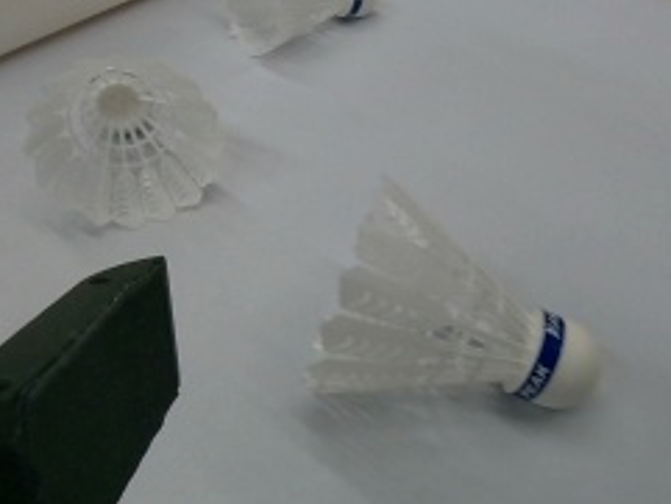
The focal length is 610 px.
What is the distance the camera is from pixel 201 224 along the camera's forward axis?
23.1cm

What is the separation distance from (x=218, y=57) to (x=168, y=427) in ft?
0.672

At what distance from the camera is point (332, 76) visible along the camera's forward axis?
0.300 m

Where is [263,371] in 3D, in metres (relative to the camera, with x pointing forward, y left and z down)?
(0.186, 0.021, 0.036)

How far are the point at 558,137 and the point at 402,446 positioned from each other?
16.1cm

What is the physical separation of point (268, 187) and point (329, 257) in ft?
0.150

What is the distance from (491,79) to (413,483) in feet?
0.677

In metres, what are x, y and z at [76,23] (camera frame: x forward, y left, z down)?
(0.342, 0.141, -0.126)

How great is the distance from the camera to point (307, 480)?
16.2cm

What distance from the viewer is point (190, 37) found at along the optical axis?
0.328 meters

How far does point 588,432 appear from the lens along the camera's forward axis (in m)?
0.166

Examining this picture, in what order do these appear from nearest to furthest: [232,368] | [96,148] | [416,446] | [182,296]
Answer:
1. [416,446]
2. [232,368]
3. [182,296]
4. [96,148]

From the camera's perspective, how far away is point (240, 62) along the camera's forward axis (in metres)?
0.310

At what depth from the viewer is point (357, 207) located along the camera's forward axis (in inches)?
9.22

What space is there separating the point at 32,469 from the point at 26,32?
309 millimetres

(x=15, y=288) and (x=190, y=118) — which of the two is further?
(x=190, y=118)

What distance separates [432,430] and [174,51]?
0.794ft

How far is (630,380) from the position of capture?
0.177 metres

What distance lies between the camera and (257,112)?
28.0 cm

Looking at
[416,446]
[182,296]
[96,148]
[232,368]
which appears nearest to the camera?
[416,446]

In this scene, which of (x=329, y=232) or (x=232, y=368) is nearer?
(x=232, y=368)

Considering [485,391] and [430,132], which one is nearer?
[485,391]

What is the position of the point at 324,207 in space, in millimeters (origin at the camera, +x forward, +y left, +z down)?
(235, 4, -17)
